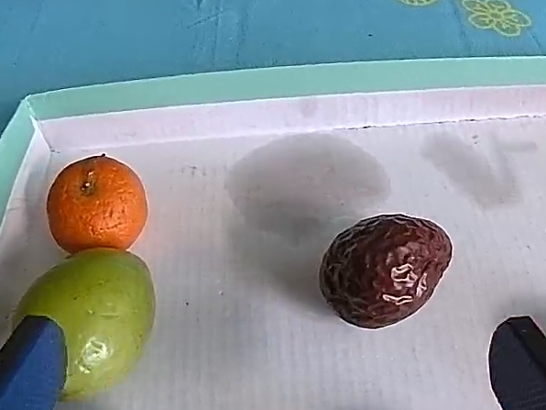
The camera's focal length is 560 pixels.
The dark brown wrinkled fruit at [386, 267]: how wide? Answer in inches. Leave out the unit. 1.2
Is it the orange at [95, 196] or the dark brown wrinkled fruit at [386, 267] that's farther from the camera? orange
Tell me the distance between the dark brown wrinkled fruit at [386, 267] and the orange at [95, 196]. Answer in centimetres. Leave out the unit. 9.2
